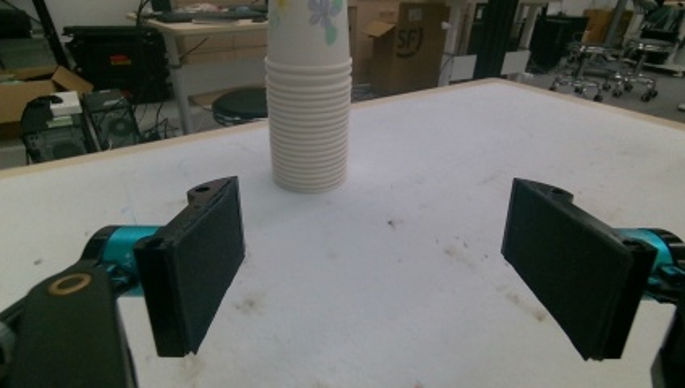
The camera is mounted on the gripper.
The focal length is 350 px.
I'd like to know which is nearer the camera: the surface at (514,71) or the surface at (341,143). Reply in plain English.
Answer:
The surface at (341,143) is the nearer one.
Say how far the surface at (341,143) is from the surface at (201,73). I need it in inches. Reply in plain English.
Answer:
roughly 65.2 in
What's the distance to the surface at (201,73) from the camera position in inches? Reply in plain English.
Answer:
The surface at (201,73) sits about 67.5 in away.
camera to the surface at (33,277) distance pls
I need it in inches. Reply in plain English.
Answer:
Roughly 8.8 in from the viewpoint.
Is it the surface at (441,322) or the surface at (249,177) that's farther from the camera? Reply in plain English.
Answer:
The surface at (249,177) is farther.
